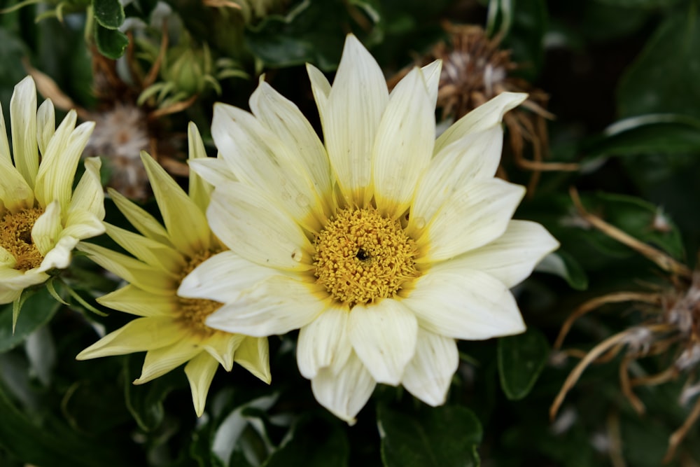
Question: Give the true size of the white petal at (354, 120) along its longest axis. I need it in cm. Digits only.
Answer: 3.4

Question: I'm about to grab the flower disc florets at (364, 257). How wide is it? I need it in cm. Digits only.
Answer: 2.1

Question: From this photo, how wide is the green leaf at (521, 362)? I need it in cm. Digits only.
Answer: 1.1

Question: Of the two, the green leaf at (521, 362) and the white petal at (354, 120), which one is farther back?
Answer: green leaf

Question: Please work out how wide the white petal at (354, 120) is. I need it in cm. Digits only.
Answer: 1.1

